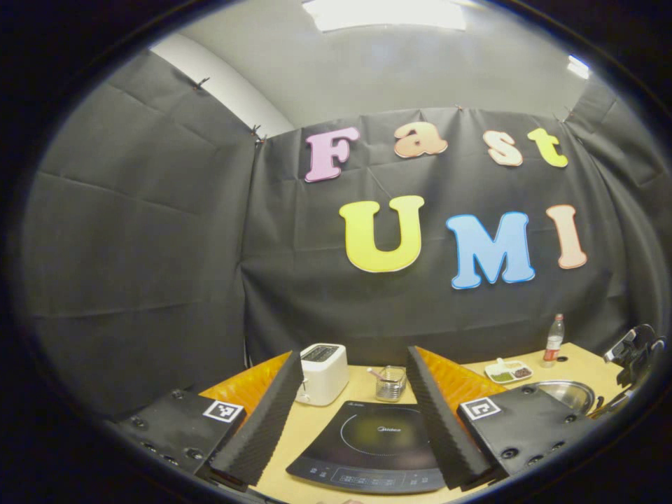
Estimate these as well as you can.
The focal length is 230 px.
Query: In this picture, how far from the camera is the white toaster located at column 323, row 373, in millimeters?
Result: around 533 mm
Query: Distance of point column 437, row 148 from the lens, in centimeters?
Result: around 87.2 cm
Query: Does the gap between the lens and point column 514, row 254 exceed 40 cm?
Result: yes
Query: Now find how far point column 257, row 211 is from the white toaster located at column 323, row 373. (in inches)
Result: around 36.2 in
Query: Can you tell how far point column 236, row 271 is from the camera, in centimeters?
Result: around 101.3 cm
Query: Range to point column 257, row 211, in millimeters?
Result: around 1105 mm
